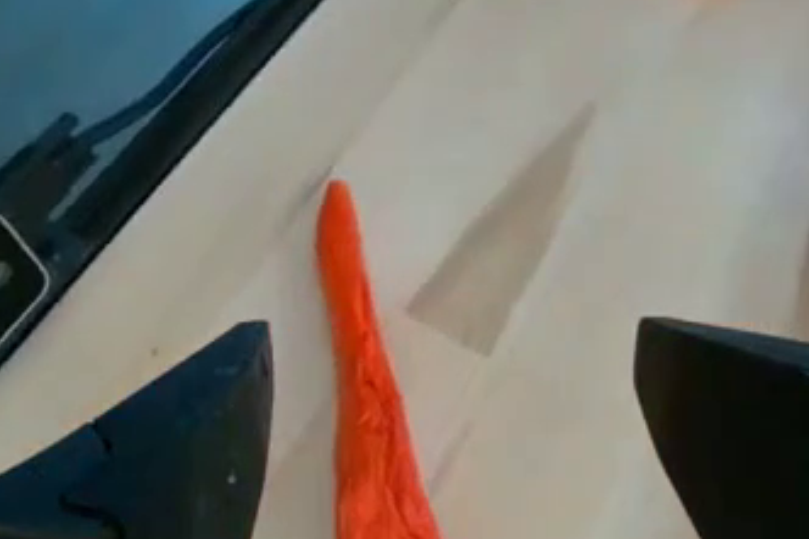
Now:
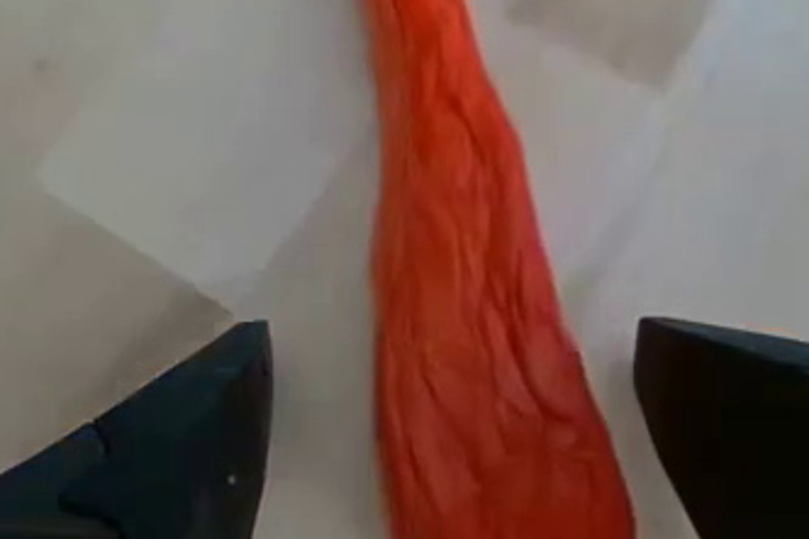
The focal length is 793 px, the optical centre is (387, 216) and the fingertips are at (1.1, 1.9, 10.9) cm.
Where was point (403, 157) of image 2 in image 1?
[349, 408]
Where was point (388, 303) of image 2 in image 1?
[341, 485]
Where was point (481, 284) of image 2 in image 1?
[381, 481]
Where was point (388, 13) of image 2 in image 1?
[340, 317]
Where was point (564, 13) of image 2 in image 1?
[437, 313]
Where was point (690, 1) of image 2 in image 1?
[504, 304]
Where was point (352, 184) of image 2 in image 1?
[323, 422]
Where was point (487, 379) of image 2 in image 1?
[386, 523]
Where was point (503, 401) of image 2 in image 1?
[389, 538]
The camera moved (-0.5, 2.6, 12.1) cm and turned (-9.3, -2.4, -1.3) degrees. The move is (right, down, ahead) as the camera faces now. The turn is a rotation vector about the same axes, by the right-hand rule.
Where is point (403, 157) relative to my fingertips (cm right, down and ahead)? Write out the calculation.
Match in image 1: (349, 408)
Lens distortion: small
Without the rotation = (349, 408) rotated by (9.3, 2.4, 1.3) degrees = (380, 275)
Disparity in y = 275 - 157 = 118 px
Pixels from centre = 275 - 216 = 59 px
Depth = (focal length * move down - pixels from centre * move ahead) / disparity = (793 * 2.6 - 59 * 12.1) / 118 = (2061.8 - 713.9) / 118 = 1347.9 / 118 = 11.4 cm
Right of the camera = (x - centre x) * depth / focal length = (403 - 387) * 11.4 / 793 = 0.2 cm
Down from the camera = (y - centre y) * depth / focal length = (157 - 216) * 11.4 / 793 = -0.8 cm
From the fingertips = (right, down, depth) - fingertips = (0.2, -0.8, 11.4) - (1.1, 1.9, 10.9) = (-0.9, -2.7, 0.5) cm
Would closing now pinch that exact spot? no
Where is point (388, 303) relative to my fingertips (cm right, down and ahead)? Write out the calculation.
Match in image 1: (341, 485)
Lens distortion: small
Without the rotation = (341, 485) rotated by (9.3, 2.4, 1.3) degrees = (371, 347)
Disparity in y = 347 - 303 = 44 px
Pixels from centre = 347 - 216 = 131 px
Depth = (focal length * move down - pixels from centre * move ahead) / disparity = (793 * 2.6 - 131 * 12.1) / 44 = (2061.8 - 1585.1) / 44 = 476.7 / 44 = 10.8 cm
Right of the camera = (x - centre x) * depth / focal length = (388 - 387) * 10.8 / 793 = 0.0 cm
Down from the camera = (y - centre y) * depth / focal length = (303 - 216) * 10.8 / 793 = 1.2 cm
From the fingertips = (right, down, depth) - fingertips = (0.0, 1.2, 10.8) - (1.1, 1.9, 10.9) = (-1.1, -0.7, -0.1) cm
Would closing now pinch that exact spot? yes
